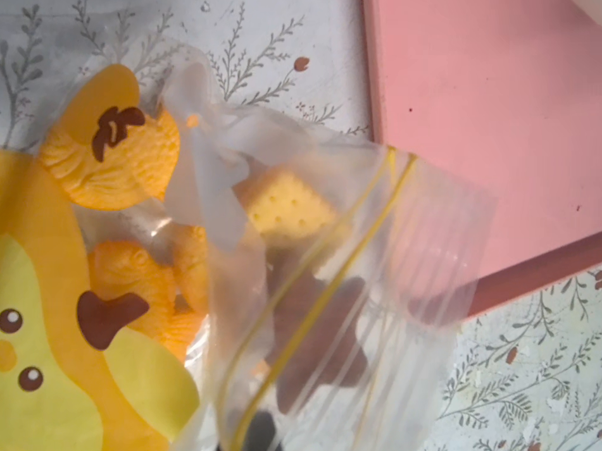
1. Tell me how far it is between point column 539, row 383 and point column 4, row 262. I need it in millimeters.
309 mm
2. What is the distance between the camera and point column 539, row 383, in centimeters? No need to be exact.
30 cm
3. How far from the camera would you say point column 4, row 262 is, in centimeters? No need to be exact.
12 cm
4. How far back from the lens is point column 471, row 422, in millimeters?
281 mm
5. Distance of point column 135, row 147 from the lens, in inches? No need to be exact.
5 in
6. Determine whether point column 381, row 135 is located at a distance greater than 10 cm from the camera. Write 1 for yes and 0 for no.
1
